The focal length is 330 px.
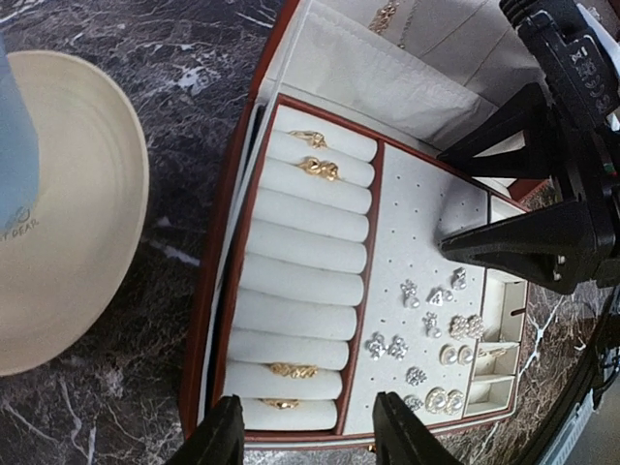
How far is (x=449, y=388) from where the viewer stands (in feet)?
0.539

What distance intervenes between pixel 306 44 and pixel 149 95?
0.121 metres

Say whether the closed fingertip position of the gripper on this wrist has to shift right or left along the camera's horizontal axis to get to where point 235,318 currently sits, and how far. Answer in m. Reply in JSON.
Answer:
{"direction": "left", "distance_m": 0.029}

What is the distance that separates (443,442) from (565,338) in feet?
0.904

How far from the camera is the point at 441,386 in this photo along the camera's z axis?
0.163 m

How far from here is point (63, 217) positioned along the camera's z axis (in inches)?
6.29

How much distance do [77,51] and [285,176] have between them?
20.4 cm

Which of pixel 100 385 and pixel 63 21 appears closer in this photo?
pixel 100 385

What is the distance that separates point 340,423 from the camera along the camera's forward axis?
13.8 centimetres

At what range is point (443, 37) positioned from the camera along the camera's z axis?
0.481 ft

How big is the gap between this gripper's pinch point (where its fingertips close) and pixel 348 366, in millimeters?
56

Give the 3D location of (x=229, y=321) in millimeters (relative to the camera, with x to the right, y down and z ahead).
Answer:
(-29, 35, 127)

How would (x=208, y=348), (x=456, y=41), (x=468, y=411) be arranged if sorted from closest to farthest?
(x=208, y=348) → (x=456, y=41) → (x=468, y=411)

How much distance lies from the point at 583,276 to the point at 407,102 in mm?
137

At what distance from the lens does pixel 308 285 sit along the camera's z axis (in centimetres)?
14.1

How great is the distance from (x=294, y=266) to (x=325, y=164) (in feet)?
0.163

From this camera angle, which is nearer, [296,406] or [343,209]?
[296,406]

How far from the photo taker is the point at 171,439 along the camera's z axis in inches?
6.26

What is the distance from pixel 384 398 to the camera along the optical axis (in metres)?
0.087

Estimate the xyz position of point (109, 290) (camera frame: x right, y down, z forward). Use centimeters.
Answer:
(-9.5, 2.8, 14.4)

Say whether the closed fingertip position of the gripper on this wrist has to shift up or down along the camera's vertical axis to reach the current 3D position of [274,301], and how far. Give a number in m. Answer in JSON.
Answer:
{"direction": "up", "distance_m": 0.026}

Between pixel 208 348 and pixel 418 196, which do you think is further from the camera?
pixel 418 196

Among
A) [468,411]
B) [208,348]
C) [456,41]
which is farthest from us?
[468,411]

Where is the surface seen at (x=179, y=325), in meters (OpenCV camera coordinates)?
(-0.071, 0.053, 0.179)

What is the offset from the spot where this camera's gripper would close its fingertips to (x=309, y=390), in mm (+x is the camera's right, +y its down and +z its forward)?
(1, 15, 43)

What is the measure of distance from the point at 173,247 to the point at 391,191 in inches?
5.05

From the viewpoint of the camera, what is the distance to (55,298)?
0.483ft
